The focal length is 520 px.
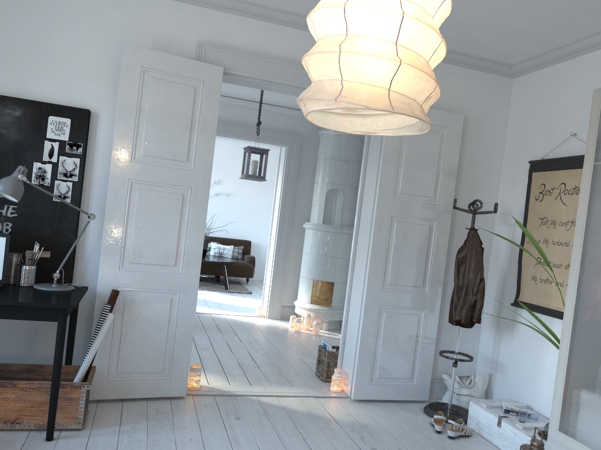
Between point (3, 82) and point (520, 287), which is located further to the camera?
point (520, 287)

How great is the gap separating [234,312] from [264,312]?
41 centimetres

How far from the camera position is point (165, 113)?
11.4ft

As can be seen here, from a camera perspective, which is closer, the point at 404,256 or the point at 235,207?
the point at 404,256

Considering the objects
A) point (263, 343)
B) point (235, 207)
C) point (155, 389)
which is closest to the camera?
point (155, 389)

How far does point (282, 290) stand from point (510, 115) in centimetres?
376

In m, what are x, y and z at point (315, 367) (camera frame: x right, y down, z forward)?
(0.14, 1.25, 4.87)

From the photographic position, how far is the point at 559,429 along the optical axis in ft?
16.1

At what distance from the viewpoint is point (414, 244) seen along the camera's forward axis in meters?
4.10

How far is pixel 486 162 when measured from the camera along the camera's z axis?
14.3 feet

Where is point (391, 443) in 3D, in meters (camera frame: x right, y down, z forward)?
(0.58, 1.34, 3.33)

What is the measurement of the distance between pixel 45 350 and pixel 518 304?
3.41 metres

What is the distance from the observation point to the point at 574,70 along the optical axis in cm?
374

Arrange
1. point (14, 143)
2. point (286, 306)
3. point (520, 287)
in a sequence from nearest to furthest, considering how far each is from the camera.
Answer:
point (14, 143)
point (520, 287)
point (286, 306)

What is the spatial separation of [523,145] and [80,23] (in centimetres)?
338

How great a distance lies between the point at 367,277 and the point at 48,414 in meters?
2.32

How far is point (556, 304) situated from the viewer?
3.63 metres

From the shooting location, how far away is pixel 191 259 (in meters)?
3.62

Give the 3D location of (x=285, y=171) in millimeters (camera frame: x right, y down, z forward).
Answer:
(-199, -834, 6927)

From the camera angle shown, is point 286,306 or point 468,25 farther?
point 286,306

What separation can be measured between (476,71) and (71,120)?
10.3 ft

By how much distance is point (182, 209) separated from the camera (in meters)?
3.57

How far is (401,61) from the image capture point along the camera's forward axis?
3.55ft
